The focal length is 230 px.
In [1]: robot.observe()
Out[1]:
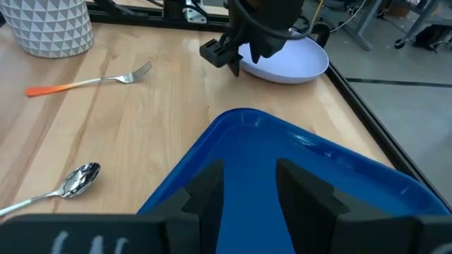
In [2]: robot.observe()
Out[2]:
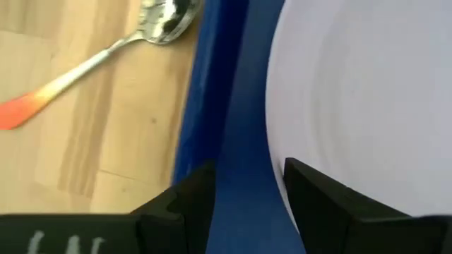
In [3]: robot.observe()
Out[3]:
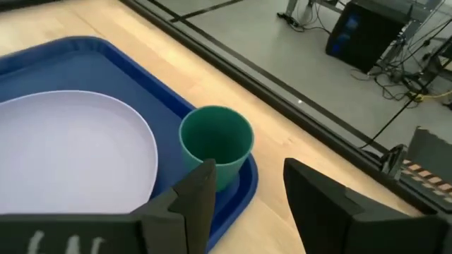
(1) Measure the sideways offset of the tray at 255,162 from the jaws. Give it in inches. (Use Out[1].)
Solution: right by 1.2 inches
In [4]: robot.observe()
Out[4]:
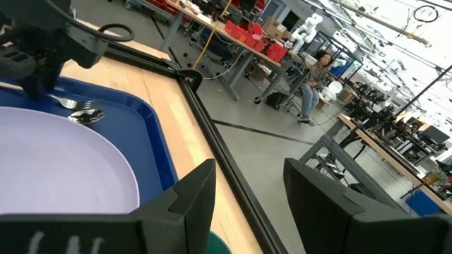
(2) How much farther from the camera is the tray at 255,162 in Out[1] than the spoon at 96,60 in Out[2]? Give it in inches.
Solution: 7.1 inches
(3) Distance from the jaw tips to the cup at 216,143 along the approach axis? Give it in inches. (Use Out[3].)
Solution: approximately 6.8 inches
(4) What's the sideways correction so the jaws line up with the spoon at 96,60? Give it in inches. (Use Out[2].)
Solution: left by 3.9 inches
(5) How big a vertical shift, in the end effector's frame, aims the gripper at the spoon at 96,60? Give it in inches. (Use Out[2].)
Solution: up by 1.8 inches
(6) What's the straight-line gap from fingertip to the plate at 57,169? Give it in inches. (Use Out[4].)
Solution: approximately 11.3 inches
